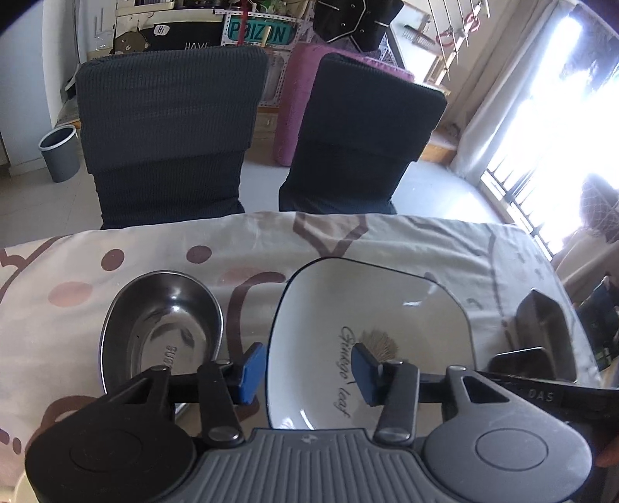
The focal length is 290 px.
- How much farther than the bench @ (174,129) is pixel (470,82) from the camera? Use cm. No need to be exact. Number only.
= 147
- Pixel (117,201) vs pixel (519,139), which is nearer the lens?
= pixel (117,201)
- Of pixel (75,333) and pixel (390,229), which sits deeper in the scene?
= pixel (390,229)
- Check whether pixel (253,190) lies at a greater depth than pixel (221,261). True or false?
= True
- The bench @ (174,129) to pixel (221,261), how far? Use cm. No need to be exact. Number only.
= 42
